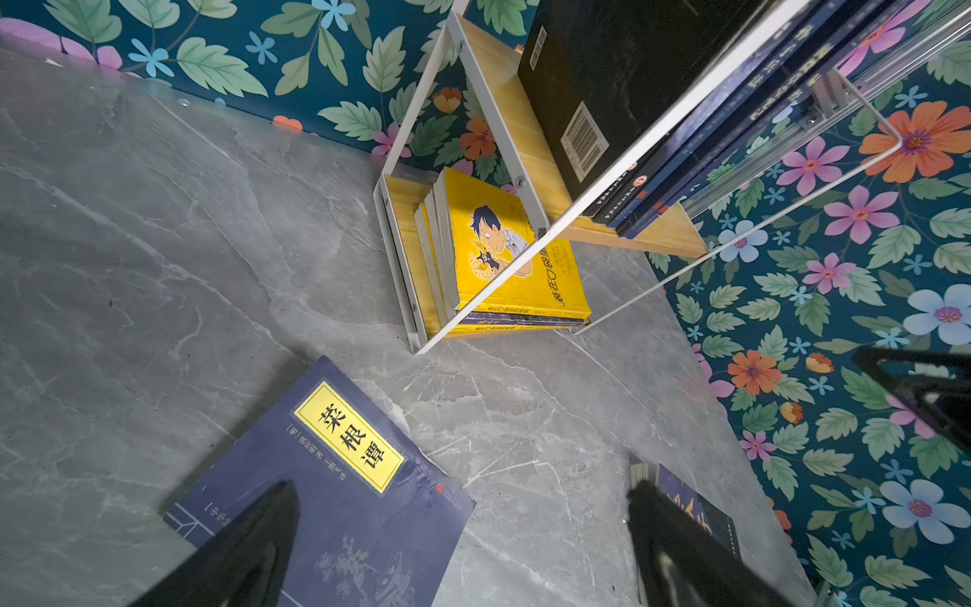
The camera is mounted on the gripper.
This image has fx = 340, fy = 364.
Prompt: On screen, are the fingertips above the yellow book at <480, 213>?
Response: nope

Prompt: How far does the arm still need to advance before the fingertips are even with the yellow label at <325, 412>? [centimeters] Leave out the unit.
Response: 14.6

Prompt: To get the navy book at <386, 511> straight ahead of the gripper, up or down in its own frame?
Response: down

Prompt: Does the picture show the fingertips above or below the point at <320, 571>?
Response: above

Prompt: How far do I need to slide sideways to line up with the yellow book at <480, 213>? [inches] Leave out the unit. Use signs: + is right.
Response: 0.8

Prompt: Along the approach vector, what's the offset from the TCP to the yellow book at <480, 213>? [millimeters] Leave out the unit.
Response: 319

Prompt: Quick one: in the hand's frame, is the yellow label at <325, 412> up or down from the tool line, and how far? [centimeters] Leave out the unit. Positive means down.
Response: 10.1

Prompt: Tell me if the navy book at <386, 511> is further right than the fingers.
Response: nope

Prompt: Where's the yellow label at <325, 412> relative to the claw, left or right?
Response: left

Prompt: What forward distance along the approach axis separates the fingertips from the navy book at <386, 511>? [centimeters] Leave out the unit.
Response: 11.3

